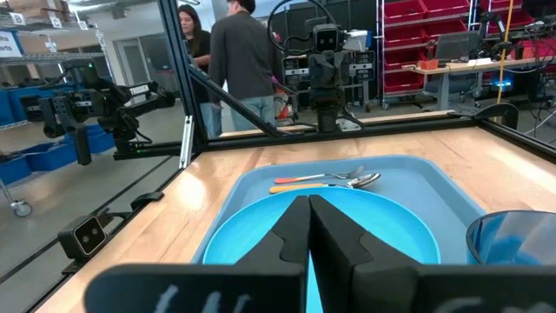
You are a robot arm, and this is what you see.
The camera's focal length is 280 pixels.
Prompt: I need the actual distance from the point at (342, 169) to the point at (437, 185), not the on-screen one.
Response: 0.16 metres

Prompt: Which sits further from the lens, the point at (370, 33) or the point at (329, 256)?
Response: the point at (370, 33)

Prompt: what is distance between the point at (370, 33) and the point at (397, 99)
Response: 1.03 metres

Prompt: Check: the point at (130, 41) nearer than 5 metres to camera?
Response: yes

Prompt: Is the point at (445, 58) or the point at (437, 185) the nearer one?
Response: the point at (437, 185)

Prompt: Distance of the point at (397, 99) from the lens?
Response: 4.19 metres

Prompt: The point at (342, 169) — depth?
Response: 0.54 metres

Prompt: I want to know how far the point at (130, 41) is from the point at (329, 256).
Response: 4.47 metres

